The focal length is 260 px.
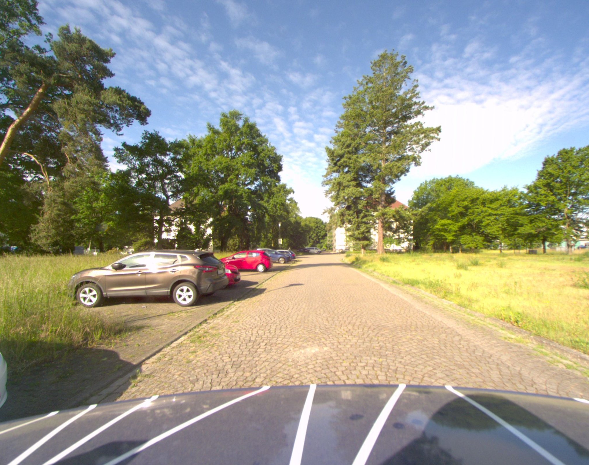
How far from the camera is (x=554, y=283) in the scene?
9.69 metres

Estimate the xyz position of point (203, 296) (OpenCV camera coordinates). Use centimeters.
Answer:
(-250, 181, 747)

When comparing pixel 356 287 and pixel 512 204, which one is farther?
pixel 512 204

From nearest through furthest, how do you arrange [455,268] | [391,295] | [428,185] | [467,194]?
[391,295], [455,268], [467,194], [428,185]

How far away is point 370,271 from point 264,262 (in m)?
7.10

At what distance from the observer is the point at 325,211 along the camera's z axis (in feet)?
148

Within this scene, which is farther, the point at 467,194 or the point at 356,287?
the point at 467,194

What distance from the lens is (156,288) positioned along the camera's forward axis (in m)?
7.48

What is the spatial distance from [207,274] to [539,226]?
3375cm

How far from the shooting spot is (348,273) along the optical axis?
16617 mm

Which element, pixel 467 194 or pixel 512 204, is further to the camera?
pixel 467 194

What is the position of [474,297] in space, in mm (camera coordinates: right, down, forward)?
(5319, 1921, 7236)

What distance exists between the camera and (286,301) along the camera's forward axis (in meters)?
8.02

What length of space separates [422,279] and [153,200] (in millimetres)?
33932

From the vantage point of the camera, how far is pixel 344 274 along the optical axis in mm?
15946

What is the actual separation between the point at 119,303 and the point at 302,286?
640cm

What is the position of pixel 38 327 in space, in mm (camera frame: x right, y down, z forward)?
(-4153, 1561, 4537)

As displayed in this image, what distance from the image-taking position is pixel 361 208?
125 ft

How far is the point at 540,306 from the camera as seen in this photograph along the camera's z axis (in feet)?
19.9

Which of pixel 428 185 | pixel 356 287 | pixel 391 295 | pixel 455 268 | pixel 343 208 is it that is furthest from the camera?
pixel 428 185

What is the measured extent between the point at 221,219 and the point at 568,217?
4813 centimetres

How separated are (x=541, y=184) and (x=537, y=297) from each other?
27.3m

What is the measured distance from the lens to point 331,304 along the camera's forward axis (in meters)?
7.32
